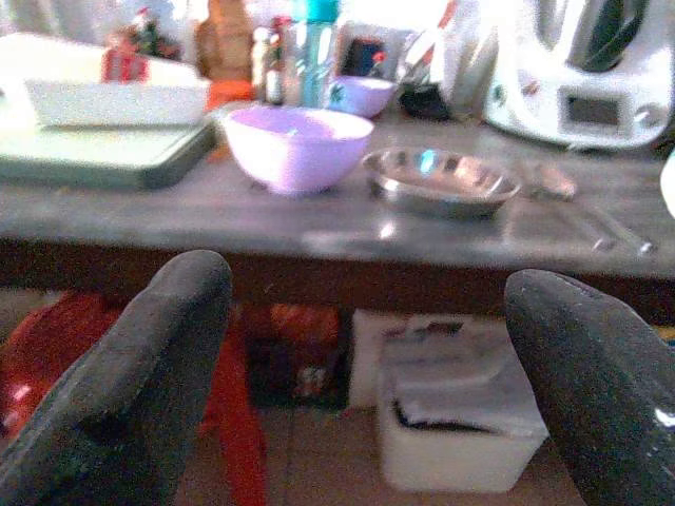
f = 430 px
What's the camera depth reading for the surface at (x=577, y=257)? Roughly is fine. Tell me briefly.
14 inches or so.
What's the camera's distance to the surface at (x=270, y=190)? Roughly is fine. Tell me briefly.
I'd say 17 inches.
Could you check which is nearer to the camera, the surface at (x=592, y=393) or the surface at (x=326, y=381)? Tell me briefly.
The surface at (x=592, y=393), it seems.
